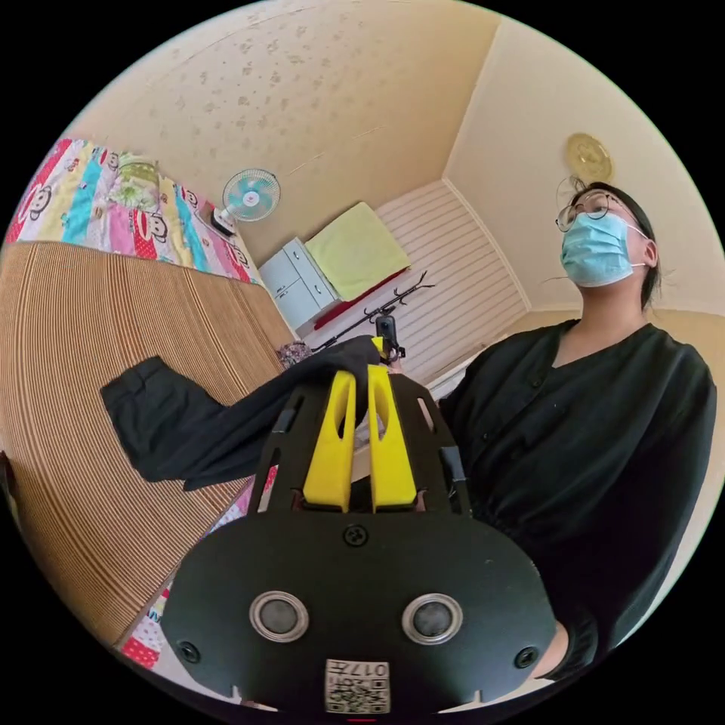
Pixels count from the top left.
| the spot at pixel x=388, y=245 depth (from camera) | 2.54 m. |
| camera-to-spot at pixel x=319, y=250 distance | 2.60 m. |
| sensor-to-spot at pixel x=473, y=291 distance | 2.71 m. |
| distance from camera to the spot at pixel x=479, y=322 | 2.79 m. |
| straight-line distance the spot at pixel x=388, y=245 to the spot at pixel x=455, y=230 | 1.09 m. |
| the spot at pixel x=433, y=202 camera range | 2.51 m. |
| the spot at pixel x=455, y=230 range from camera | 2.57 m. |
